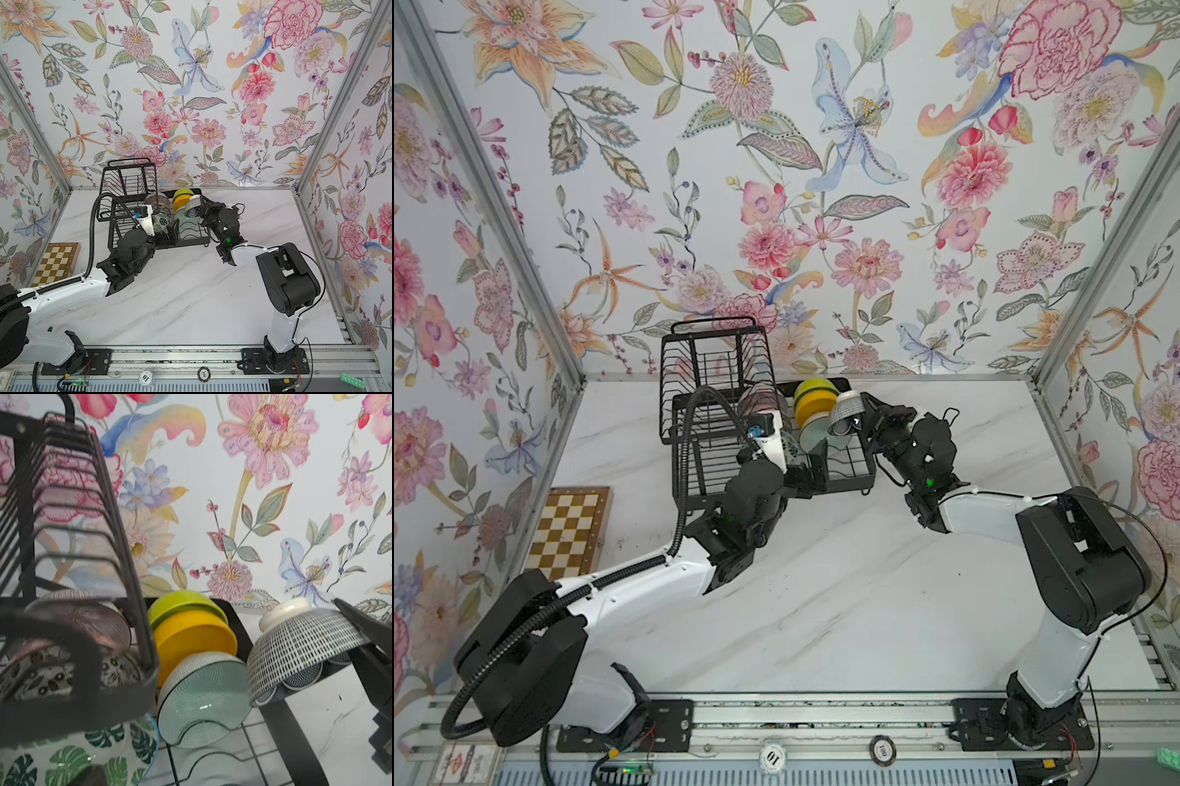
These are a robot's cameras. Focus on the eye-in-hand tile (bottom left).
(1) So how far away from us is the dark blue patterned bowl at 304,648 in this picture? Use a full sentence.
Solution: From the lens, the dark blue patterned bowl at 304,648 is about 195 millimeters away.
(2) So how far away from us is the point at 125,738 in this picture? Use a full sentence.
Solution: From the lens, the point at 125,738 is about 298 millimeters away.
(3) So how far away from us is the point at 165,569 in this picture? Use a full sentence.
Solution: From the lens, the point at 165,569 is about 560 millimeters away.
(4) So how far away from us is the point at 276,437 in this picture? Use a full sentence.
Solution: From the lens, the point at 276,437 is about 465 millimeters away.
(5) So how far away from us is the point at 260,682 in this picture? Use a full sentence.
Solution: From the lens, the point at 260,682 is about 207 millimeters away.
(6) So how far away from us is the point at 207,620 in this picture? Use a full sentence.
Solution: From the lens, the point at 207,620 is about 351 millimeters away.
